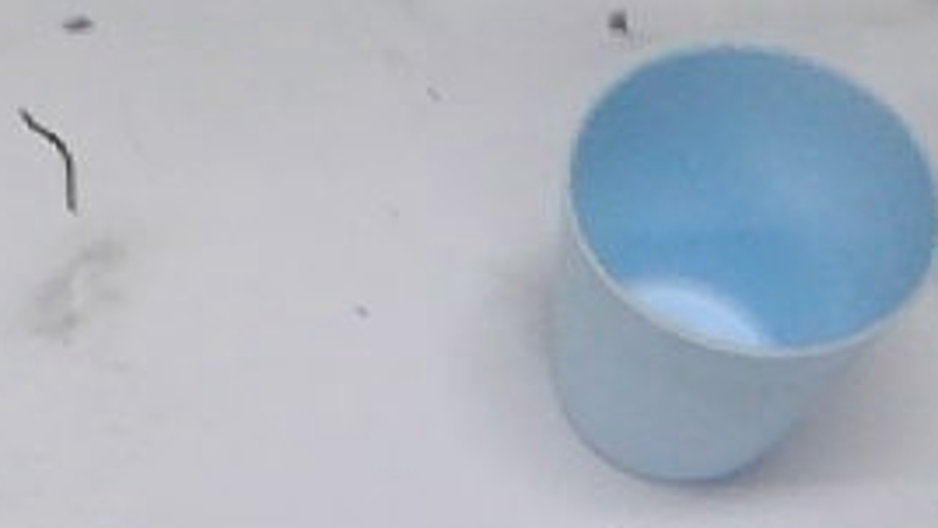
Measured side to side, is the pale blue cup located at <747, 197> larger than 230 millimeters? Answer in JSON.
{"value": false}
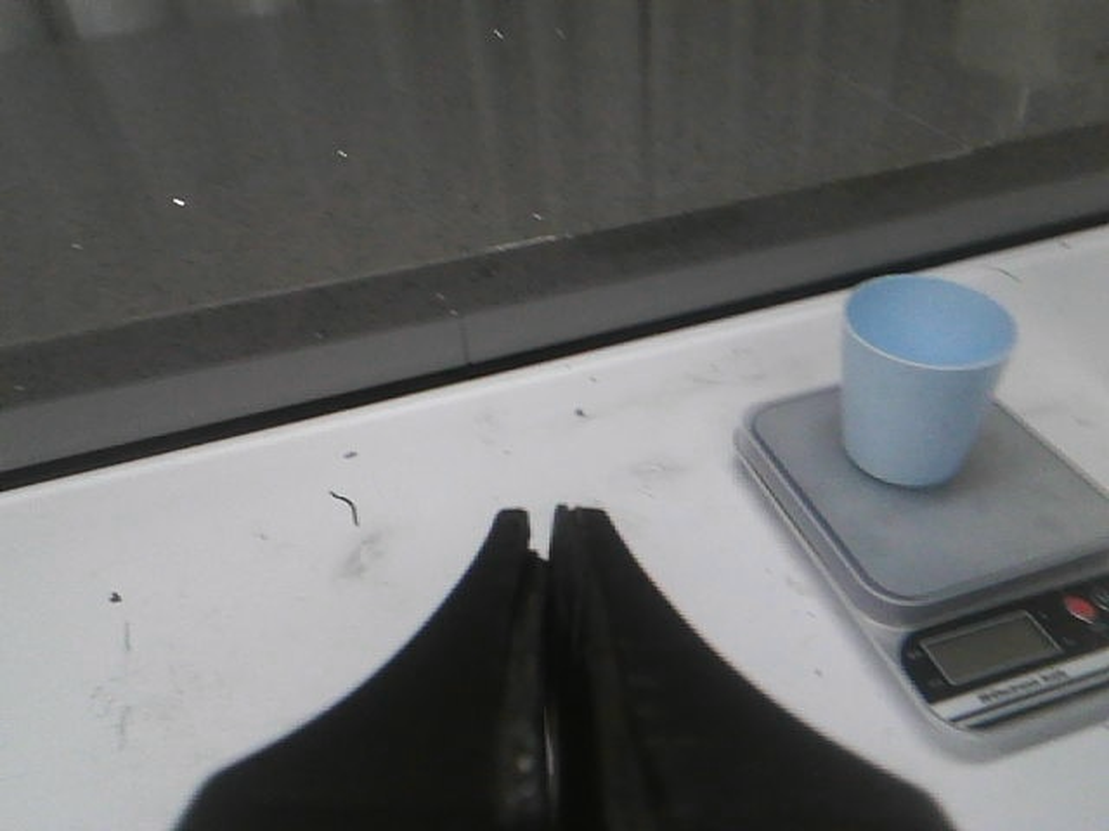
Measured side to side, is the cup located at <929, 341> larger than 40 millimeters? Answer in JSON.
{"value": true}
